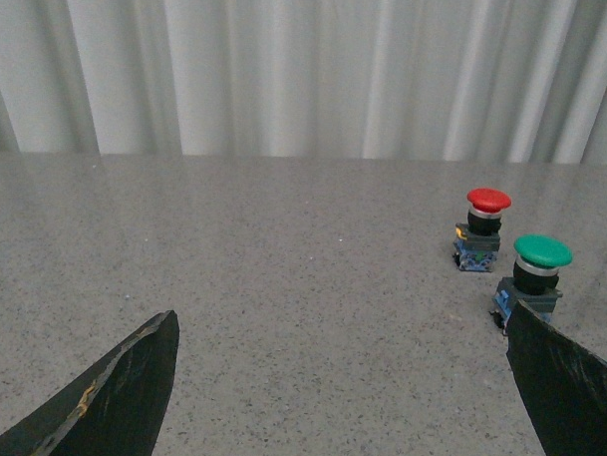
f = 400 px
**Question:** Quick one: depth of the green-capped button at pixel (541, 252)? Use a full sentence.
**Answer:** Looking through the camera, the green-capped button at pixel (541, 252) is about 11.2 inches away.

**Question:** Between the spot at (379, 247) and the spot at (314, 26), which is nearer the lens? Use a full sentence.
**Answer:** Comparing how far the spot at (314, 26) and the spot at (379, 247) are from the camera, the nearer is the spot at (379, 247).

**Question:** I'm wondering how far the green-capped button at pixel (541, 252) is from the spot at (76, 28). Use a full sentence.
**Answer:** The distance of the spot at (76, 28) from the green-capped button at pixel (541, 252) is about 27.2 inches.

